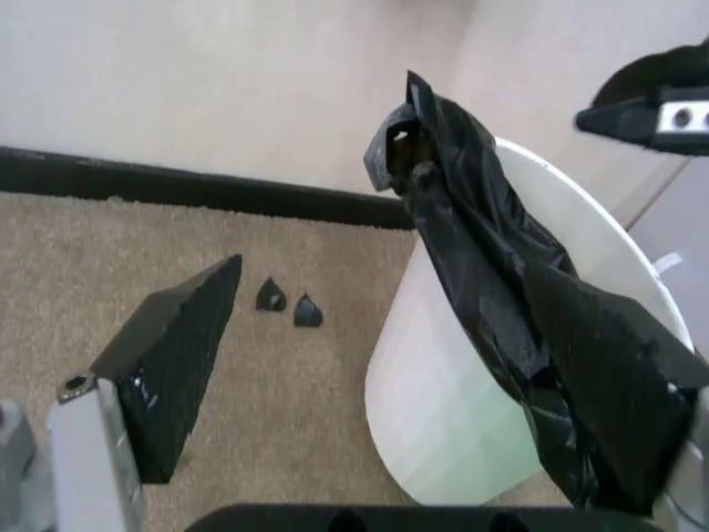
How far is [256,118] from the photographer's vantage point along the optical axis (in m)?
0.529

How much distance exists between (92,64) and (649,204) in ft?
3.912

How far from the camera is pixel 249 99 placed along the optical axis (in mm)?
510

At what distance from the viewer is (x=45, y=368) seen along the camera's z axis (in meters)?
0.393

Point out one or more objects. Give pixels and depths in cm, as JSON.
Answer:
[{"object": "black baseboard", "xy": [166, 183], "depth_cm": 54.7}]

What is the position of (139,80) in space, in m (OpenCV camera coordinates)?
(-0.274, -0.183, 0.459)

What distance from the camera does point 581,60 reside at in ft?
2.001

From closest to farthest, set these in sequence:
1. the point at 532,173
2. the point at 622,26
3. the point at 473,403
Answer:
the point at 473,403 → the point at 532,173 → the point at 622,26

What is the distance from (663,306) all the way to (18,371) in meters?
0.673

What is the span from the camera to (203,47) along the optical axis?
45.6cm

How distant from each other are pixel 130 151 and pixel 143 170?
2.6cm

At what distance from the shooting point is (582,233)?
0.410 m

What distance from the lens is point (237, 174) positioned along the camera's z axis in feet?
1.894

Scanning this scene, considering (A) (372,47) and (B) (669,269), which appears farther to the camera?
(B) (669,269)

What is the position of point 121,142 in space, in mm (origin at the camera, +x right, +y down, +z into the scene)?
(-324, -134, 499)

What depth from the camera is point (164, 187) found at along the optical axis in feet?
1.806

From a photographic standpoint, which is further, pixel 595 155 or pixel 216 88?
pixel 595 155

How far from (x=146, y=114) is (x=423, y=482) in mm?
507
